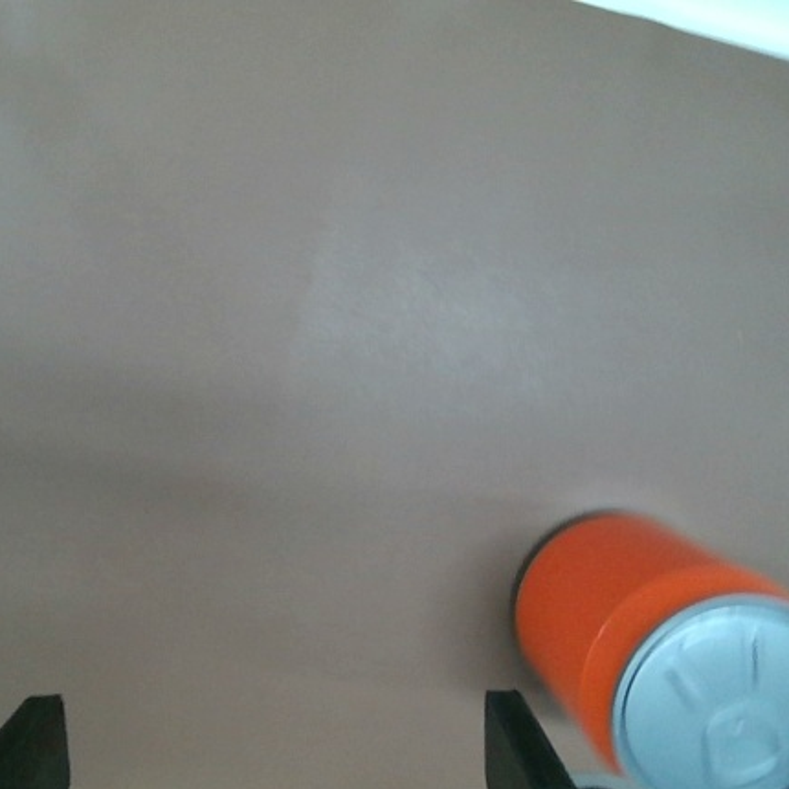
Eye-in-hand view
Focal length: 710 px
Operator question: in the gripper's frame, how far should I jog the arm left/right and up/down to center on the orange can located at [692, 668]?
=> Shift 25.6 cm to the right and 12.2 cm down.
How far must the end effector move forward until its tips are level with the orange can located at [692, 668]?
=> 28.4 cm from the fingertips.
